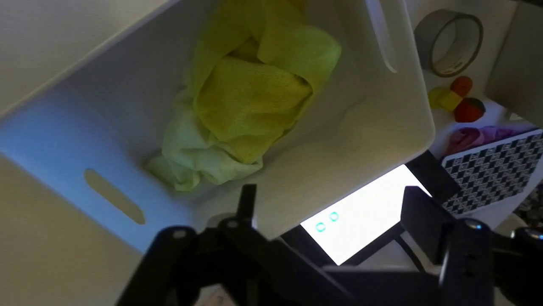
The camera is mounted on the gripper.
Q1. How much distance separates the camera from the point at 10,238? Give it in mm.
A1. 520mm

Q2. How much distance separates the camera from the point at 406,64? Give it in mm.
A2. 336mm

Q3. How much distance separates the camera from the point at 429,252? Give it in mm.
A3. 136mm

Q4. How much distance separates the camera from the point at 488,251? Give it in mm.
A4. 96mm

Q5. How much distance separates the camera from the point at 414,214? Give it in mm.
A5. 150mm

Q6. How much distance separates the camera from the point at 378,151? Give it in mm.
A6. 424mm

